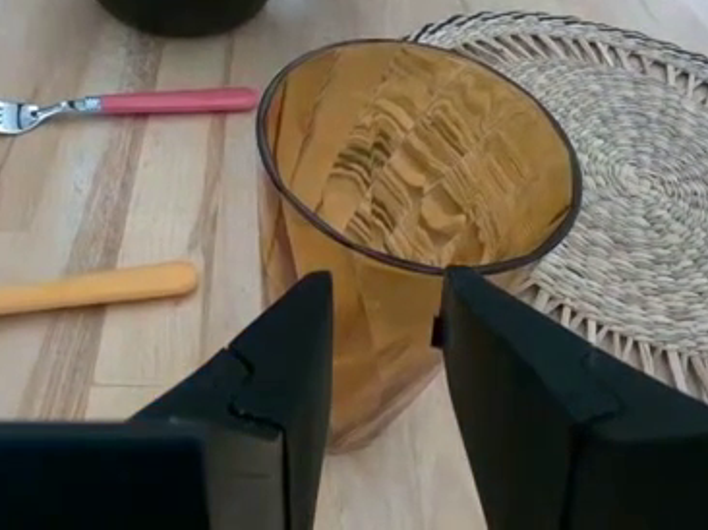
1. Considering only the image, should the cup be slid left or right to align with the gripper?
left
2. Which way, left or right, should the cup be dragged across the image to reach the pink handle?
left
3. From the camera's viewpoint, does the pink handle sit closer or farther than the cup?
farther
